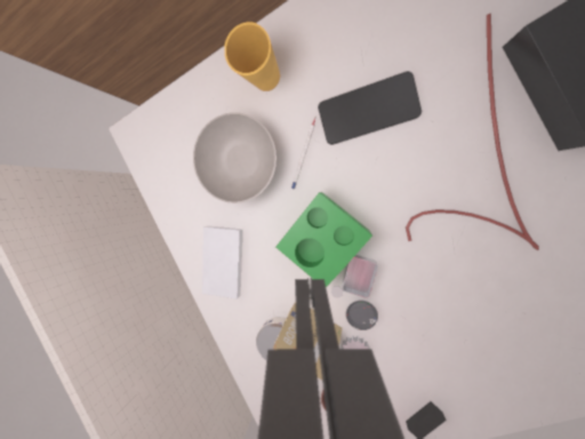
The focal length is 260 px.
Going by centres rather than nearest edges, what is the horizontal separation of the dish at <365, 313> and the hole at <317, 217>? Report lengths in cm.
20.0
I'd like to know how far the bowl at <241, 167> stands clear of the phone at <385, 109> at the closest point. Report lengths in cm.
9.1
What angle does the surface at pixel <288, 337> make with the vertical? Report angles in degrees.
12
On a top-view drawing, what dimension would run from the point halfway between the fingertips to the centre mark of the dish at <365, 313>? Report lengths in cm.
18.1
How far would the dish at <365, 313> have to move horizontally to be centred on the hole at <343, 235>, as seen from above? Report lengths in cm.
16.0
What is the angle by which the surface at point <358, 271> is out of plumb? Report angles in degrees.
90
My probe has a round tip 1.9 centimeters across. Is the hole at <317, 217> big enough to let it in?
yep
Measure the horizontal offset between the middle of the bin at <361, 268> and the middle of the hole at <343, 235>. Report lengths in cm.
8.6
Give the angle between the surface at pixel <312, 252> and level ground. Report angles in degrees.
0
